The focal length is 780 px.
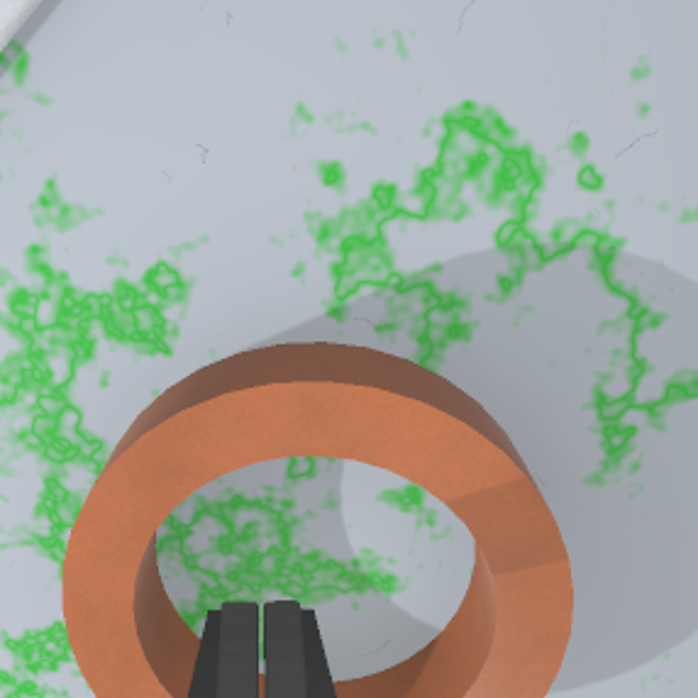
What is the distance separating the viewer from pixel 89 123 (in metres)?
0.152

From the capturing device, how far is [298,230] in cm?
16.0

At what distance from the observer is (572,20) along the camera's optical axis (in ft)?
0.494

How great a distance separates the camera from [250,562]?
0.606 feet

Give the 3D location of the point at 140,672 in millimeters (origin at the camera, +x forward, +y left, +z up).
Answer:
(165, 46, -71)

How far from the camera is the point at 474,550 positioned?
0.608ft

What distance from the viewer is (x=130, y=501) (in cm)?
15.2

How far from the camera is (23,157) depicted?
6.04 inches

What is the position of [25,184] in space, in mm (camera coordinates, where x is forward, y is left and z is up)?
(155, 66, 33)

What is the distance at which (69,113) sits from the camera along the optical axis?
0.496ft

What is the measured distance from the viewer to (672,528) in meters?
0.185
